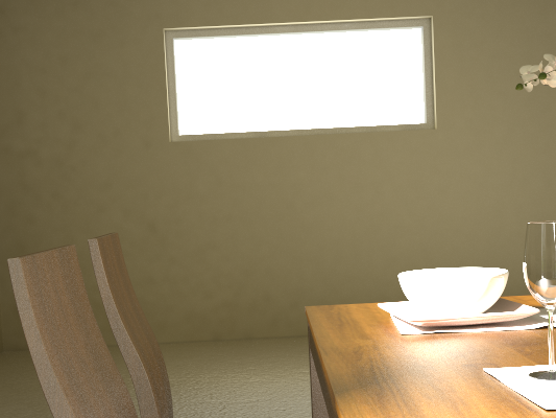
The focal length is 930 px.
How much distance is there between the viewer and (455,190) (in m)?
7.08

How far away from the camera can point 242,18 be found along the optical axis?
7.04 metres

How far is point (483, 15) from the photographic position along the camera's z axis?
7.06 m

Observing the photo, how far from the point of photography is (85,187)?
7.05m

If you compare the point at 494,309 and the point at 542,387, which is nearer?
the point at 542,387

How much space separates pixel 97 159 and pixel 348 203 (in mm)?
1936

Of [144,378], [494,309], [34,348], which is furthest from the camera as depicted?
[494,309]

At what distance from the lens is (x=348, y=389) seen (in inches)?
53.9

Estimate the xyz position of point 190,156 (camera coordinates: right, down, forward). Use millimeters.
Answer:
(-664, -397, 7056)

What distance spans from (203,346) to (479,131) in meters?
2.64

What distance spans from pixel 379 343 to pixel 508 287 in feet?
18.2

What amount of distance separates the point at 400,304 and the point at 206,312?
507 centimetres

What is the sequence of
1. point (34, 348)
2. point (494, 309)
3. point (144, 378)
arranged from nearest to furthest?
point (34, 348) → point (144, 378) → point (494, 309)

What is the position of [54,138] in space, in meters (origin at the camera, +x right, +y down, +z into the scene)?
(-1.69, -0.53, 7.04)

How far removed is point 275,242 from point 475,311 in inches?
204

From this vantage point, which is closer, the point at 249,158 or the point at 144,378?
the point at 144,378

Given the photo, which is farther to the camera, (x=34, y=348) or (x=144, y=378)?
(x=144, y=378)

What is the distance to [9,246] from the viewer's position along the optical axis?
7048 millimetres

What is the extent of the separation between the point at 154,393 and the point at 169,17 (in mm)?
5512

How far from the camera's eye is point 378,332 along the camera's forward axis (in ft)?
6.27

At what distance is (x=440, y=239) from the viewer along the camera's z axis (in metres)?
7.08

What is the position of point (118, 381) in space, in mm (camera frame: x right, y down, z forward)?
(-271, 293, 1557)

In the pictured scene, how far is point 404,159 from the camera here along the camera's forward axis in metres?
7.07
